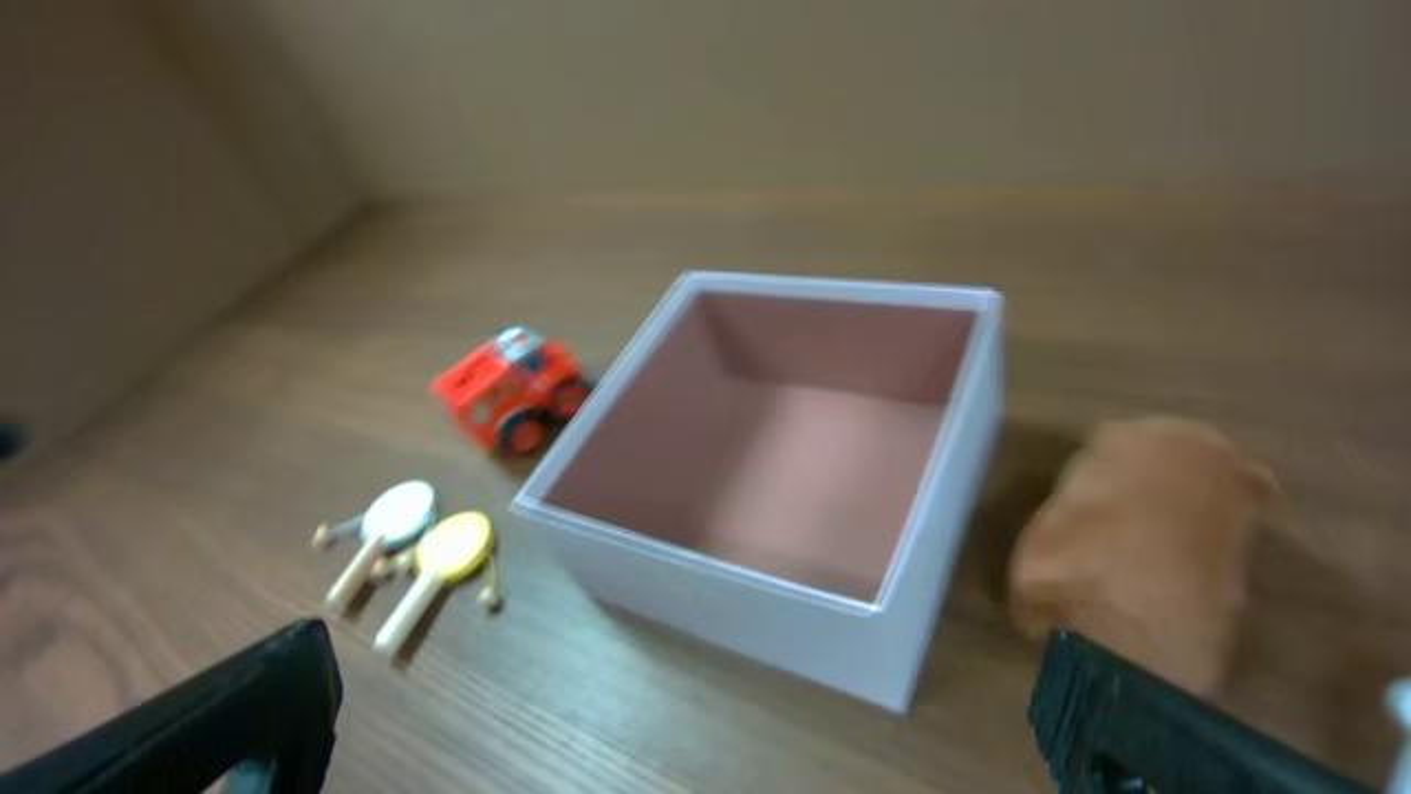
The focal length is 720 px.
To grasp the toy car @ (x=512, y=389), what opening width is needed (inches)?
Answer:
roughly 3.7 in
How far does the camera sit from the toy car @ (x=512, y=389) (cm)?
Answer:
Approximately 49.8 cm.
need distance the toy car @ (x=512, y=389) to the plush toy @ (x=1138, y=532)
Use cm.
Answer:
~37.9 cm
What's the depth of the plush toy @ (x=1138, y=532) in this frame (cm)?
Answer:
Roughly 26.5 cm.
